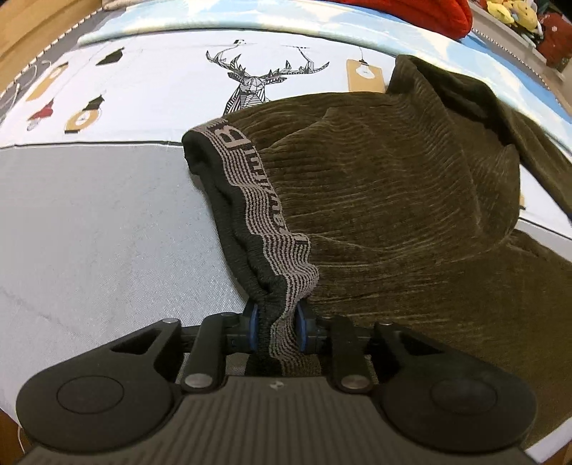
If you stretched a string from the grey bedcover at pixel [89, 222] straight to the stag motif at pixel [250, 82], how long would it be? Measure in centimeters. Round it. 25
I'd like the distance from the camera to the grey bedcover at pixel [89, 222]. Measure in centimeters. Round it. 20
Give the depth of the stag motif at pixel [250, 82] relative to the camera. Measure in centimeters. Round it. 30
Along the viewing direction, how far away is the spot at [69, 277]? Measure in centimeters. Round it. 18
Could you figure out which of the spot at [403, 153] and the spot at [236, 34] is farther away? spot at [236, 34]
